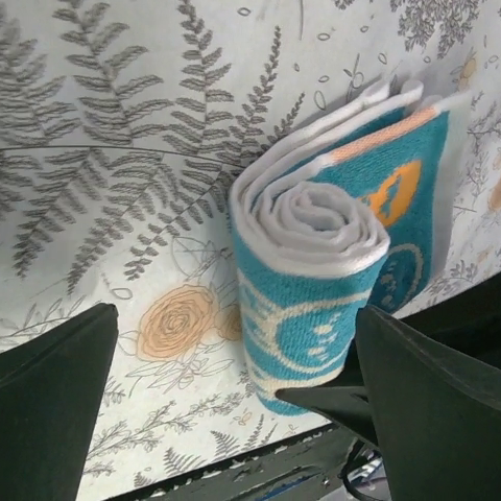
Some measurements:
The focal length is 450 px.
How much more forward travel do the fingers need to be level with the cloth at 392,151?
Still 7.8 centimetres.
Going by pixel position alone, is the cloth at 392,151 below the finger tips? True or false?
False.
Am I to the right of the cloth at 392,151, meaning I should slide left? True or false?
False.
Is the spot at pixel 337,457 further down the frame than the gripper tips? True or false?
True.
